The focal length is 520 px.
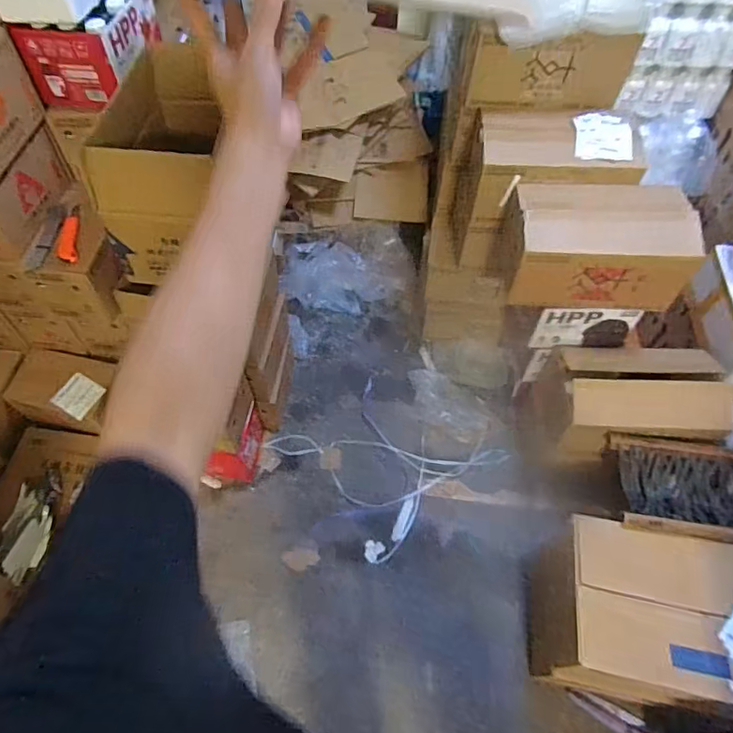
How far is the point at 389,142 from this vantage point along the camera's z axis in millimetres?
1810

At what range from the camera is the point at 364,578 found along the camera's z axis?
1435mm

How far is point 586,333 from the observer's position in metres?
1.34

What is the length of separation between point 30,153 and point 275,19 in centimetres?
91.6

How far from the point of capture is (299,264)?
1760 mm

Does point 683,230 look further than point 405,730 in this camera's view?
No

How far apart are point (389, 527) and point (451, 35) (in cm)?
170.8

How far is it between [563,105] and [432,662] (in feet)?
4.55

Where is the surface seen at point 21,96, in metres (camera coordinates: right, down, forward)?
(-0.696, -0.544, 0.933)

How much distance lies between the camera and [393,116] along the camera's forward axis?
1.79 metres

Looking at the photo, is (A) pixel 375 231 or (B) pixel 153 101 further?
(A) pixel 375 231

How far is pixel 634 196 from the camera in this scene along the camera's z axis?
1.11 metres

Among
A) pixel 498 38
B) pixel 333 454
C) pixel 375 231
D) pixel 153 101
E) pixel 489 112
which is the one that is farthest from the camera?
pixel 375 231

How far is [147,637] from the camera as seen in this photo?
276mm

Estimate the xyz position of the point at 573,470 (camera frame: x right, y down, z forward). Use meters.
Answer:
(0.468, 0.234, 1.316)

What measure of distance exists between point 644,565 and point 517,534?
14.88 inches

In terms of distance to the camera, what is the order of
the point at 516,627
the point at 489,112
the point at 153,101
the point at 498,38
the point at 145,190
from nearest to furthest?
the point at 145,190 → the point at 153,101 → the point at 498,38 → the point at 489,112 → the point at 516,627

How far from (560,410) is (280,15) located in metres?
1.20

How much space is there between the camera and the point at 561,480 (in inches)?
52.28

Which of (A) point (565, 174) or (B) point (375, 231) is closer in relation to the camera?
(A) point (565, 174)

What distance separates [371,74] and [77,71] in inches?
41.82

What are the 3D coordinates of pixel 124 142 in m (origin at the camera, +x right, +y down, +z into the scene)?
(-0.485, -0.448, 0.956)

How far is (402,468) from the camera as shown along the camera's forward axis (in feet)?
5.21
